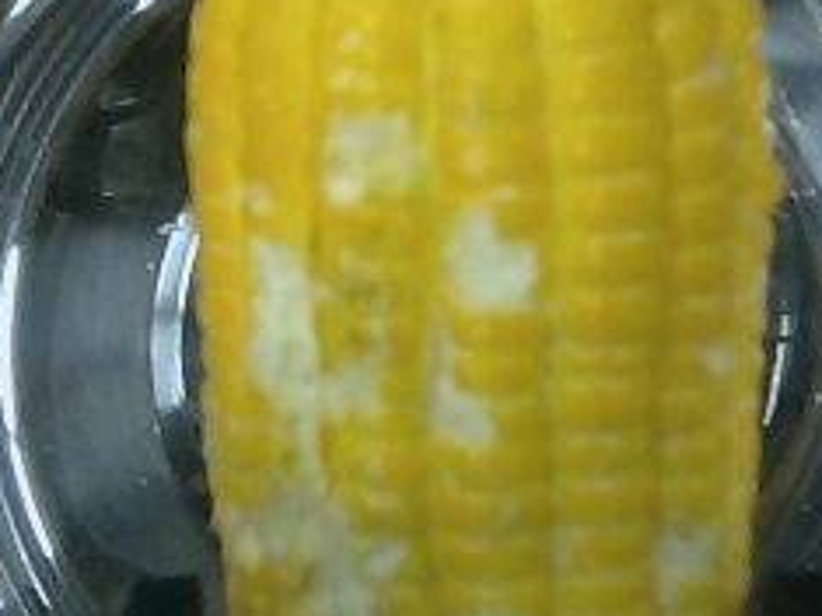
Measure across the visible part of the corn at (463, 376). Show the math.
Physical size ≈ 5.1 cm
Edge pixels: (208, 376), (757, 376)
Size in the image = 757 - 208 = 549 px
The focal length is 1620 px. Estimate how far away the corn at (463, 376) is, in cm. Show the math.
Depth = focal length · physical size / size in the image = 1620 · 5.1 / 549 = 15.0 cm
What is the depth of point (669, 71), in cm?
14.4
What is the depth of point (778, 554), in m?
0.315
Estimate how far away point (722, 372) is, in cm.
14.7
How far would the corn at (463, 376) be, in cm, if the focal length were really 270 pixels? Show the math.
Depth = focal length · physical size / size in the image = 270 · 5.1 / 549 = 2.5 cm
